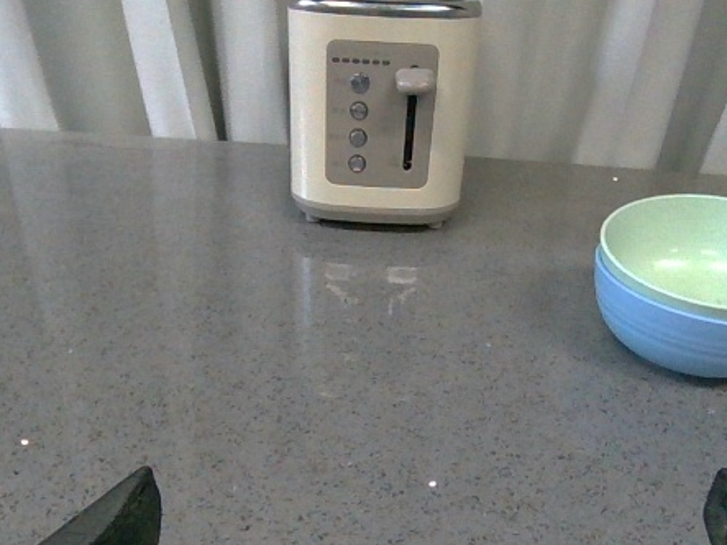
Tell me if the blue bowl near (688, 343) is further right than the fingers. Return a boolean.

True

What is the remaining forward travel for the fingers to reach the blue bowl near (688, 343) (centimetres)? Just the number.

24.3

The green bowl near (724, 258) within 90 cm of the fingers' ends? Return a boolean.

True

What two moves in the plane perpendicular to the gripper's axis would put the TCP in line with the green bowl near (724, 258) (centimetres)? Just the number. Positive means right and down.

(23.7, 9.6)

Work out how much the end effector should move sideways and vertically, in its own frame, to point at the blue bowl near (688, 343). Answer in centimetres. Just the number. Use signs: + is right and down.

(17.3, 10.9)

